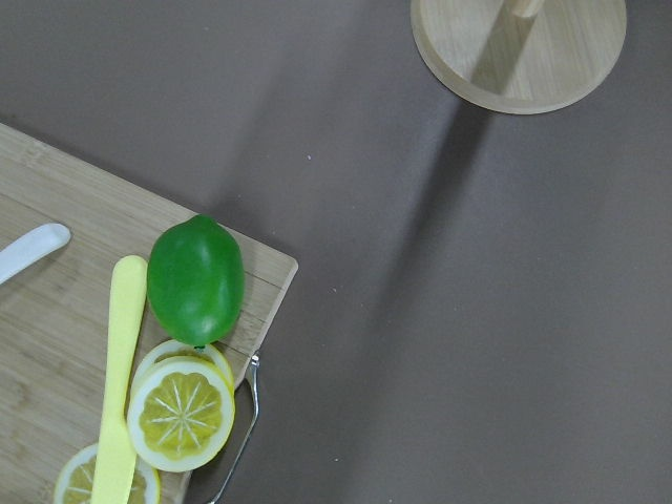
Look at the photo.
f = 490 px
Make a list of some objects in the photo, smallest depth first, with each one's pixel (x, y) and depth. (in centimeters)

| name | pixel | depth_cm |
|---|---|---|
| yellow lemon slice | [181, 413] | 26.8 |
| yellow spreader knife | [113, 474] | 26.8 |
| yellow lemon slice | [74, 485] | 27.2 |
| yellow lemon slice | [170, 348] | 28.2 |
| white plastic handle | [46, 238] | 29.2 |
| metal wire handle | [251, 372] | 29.2 |
| wooden cutting board | [54, 313] | 29.4 |
| round wooden stand | [520, 57] | 33.2 |

